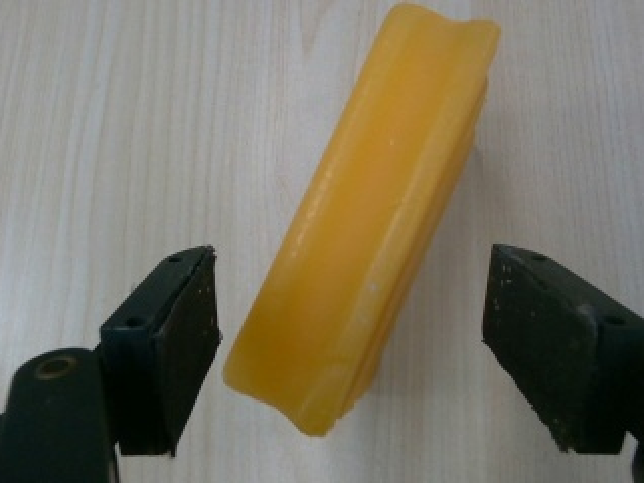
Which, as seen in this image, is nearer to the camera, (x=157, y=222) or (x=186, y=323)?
(x=186, y=323)

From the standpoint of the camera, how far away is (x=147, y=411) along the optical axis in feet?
0.226

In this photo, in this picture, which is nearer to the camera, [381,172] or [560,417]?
[560,417]

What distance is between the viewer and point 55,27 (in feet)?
0.766

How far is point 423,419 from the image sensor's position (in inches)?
6.13

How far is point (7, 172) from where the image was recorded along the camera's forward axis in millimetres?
218

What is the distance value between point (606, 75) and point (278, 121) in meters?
0.132

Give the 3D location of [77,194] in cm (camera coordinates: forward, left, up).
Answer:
(20.6, 11.8, 2.3)

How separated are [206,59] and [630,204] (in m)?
0.189

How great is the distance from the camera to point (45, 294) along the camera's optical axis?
19.8 centimetres

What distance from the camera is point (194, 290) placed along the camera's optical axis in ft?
0.276

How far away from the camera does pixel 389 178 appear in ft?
0.340

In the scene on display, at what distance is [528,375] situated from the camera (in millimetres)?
84

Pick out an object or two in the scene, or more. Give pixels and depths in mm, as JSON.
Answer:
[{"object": "yellow block", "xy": [373, 220], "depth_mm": 103}]

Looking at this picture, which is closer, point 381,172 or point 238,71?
point 381,172

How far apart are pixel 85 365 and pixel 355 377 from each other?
5.9 centimetres

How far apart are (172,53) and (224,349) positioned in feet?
0.479

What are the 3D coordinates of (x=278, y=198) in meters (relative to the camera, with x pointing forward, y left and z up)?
(0.185, 0.018, 0.018)
